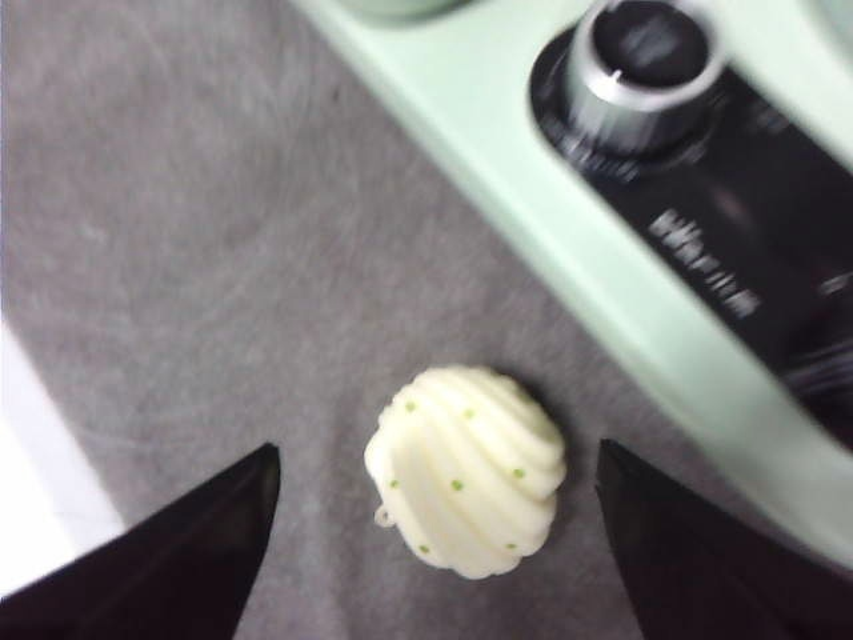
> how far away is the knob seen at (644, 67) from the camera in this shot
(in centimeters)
13.2 centimeters
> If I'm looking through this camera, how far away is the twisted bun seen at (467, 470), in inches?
6.1 inches
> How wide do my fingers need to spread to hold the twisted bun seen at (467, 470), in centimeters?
5.4 centimeters
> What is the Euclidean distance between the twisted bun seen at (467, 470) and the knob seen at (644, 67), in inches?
4.1 inches
